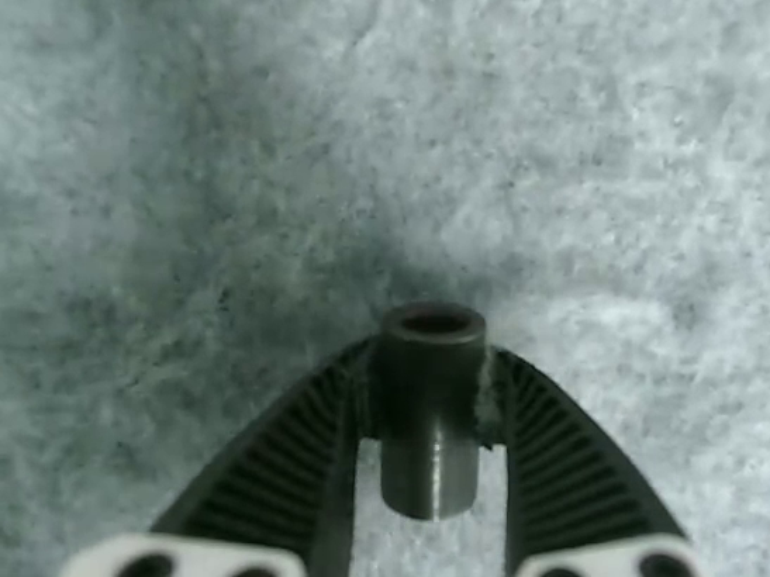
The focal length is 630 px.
[request] I'm wondering whether the upright black sleeve is less wide than 5.4 cm.
(A) Yes
(B) No
[reply] (A)
[request] longest dimension the upright black sleeve
(A) 5.3 cm
(B) 2.5 cm
(C) 3.6 cm
(D) 1.7 cm
[reply] (C)
